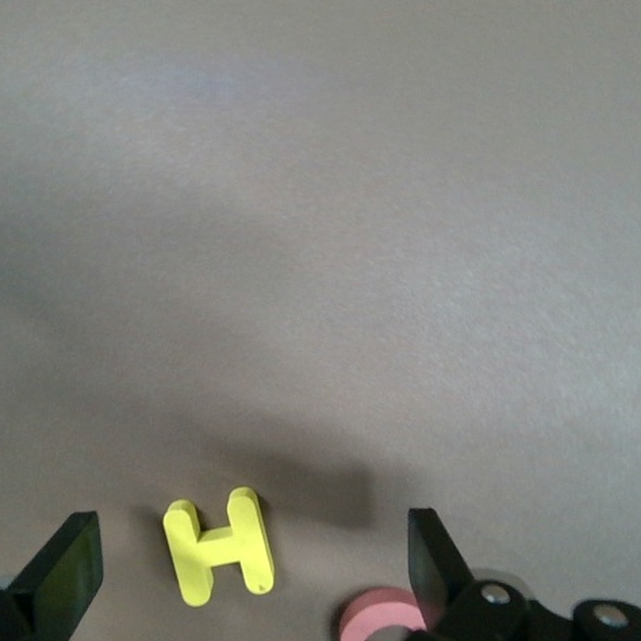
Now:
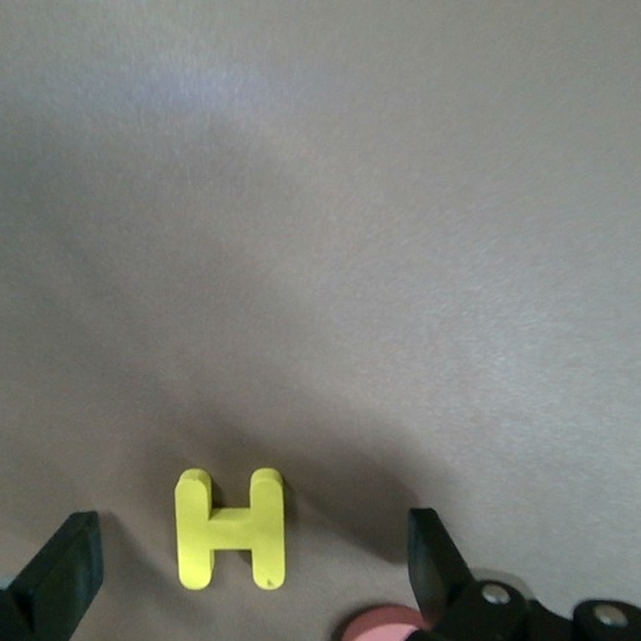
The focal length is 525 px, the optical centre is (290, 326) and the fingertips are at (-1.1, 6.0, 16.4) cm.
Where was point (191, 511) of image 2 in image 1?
[181, 538]
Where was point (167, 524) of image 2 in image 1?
[160, 546]
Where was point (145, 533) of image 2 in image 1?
[140, 556]
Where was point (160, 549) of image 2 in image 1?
[156, 569]
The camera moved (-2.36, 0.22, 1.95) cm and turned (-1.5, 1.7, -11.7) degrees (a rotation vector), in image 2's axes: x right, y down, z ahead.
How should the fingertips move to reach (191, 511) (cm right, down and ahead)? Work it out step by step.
Same point in image 1: (181, 538)
Lens distortion: small
Without the rotation = (181, 538) rotated by (1.5, -1.7, 11.7) degrees = (126, 496)
Shift in x = 126 - 191 = -65 px
Pixels from centre = 126 - 290 = -164 px
Depth = (focal length · move right - pixels from centre · move ahead) / shift = (525 · (-2.36) - (-164) · 1.95) / (-65) = (-1239 - (-319.8)) / (-65) = -919.2 / (-65) = 14.1 cm
Right of the camera = (x - centre x) · depth / focal length = (191 - 290) · 14.1 / 525 = -2.7 cm
Down from the camera = (y - centre y) · depth / focal length = (511 - 326) · 14.1 / 525 = 5.0 cm
From the fingertips = (right, down, depth) - fingertips = (-2.7, 5.0, 14.1) - (-1.1, 6.0, 16.4) = (-1.6, -1.0, -2.3) cm
Between the fingers? maybe
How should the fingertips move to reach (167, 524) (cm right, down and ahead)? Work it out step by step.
Same point in image 1: (160, 546)
Lens distortion: small
Without the rotation = (160, 546) rotated by (1.5, -1.7, 11.7) degrees = (104, 500)
Shift in x = 104 - 167 = -63 px
Pixels from centre = 104 - 290 = -186 px
Depth = (focal length · move right - pixels from centre · move ahead) / shift = (525 · (-2.36) - (-186) · 1.95) / (-63) = (-1239 - (-362.7)) / (-63) = -876.3 / (-63) = 13.9 cm
Right of the camera = (x - centre x) · depth / focal length = (167 - 290) · 13.9 / 525 = -3.3 cm
Down from the camera = (y - centre y) · depth / focal length = (524 - 326) · 13.9 / 525 = 5.2 cm
From the fingertips = (right, down, depth) - fingertips = (-3.3, 5.2, 13.9) - (-1.1, 6.0, 16.4) = (-2.2, -0.8, -2.5) cm
Between the fingers? maybe
